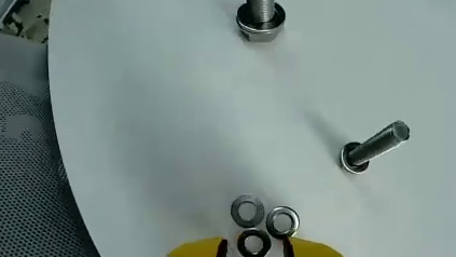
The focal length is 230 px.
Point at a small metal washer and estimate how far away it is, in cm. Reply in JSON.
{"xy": [281, 211], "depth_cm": 12.6}
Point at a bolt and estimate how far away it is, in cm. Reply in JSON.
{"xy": [260, 17], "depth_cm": 14.0}
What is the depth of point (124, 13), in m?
0.187
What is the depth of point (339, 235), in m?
0.119
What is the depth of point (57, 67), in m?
0.179
